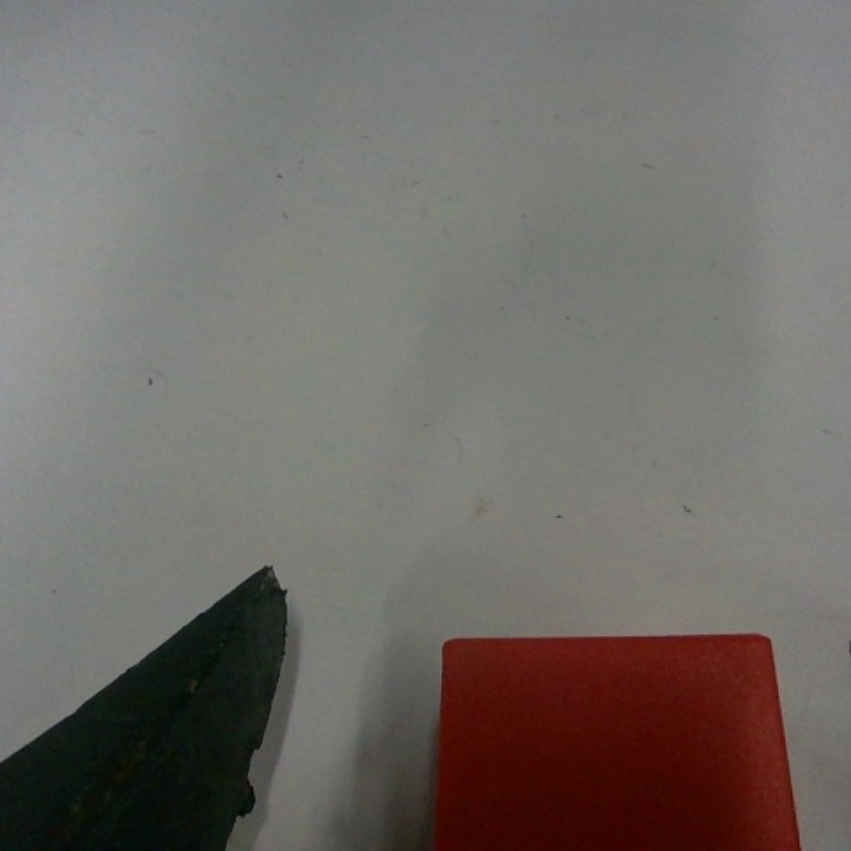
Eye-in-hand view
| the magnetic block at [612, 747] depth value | 0.074 metres |
